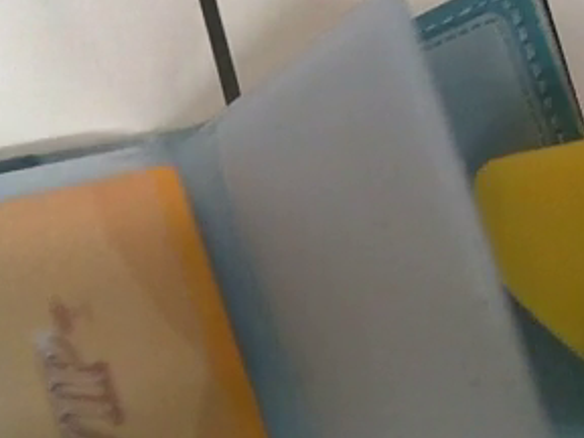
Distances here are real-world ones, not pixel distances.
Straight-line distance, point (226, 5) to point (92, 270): 7 cm.
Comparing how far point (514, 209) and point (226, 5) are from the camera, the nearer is point (514, 209).
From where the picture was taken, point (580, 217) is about 11 cm away.
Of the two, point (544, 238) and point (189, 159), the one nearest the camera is point (544, 238).
